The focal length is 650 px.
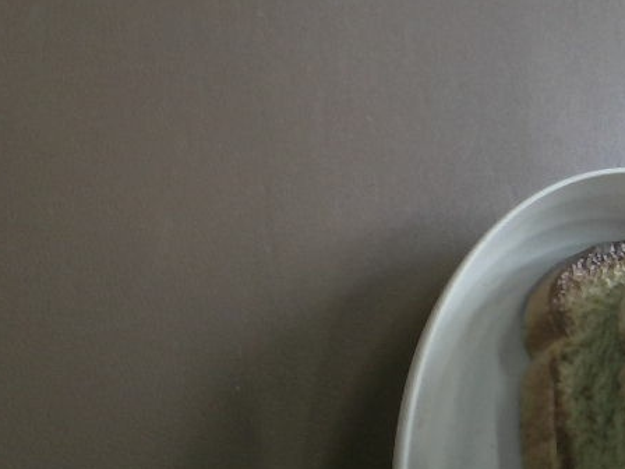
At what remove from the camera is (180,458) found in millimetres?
159

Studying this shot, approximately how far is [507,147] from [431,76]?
36 mm

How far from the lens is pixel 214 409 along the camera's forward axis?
0.17 m

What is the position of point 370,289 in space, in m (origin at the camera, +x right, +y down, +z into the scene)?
(0.017, 0.016, 0.187)

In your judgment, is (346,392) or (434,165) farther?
(434,165)

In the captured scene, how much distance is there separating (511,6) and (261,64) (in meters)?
0.10

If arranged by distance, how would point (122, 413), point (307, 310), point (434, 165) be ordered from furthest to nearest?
point (434, 165)
point (307, 310)
point (122, 413)

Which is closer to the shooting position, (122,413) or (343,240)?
(122,413)

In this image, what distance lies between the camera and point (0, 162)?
0.17 metres

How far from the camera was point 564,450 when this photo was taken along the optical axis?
165 millimetres

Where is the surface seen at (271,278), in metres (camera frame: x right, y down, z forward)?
(-0.011, 0.012, 0.179)

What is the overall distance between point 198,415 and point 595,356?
108 millimetres

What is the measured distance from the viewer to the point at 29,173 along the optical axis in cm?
16.8

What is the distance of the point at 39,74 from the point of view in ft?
0.58

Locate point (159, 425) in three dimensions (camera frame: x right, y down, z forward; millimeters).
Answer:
(-37, 46, 160)

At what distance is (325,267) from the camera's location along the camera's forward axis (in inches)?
7.30

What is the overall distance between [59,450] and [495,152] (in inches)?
6.14

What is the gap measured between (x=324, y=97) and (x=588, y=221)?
0.309ft

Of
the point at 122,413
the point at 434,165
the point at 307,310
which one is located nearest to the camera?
the point at 122,413

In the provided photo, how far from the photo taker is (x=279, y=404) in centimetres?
17.0

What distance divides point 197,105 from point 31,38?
0.05 metres

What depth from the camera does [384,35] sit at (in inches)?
8.55

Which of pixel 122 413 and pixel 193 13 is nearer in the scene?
pixel 122 413
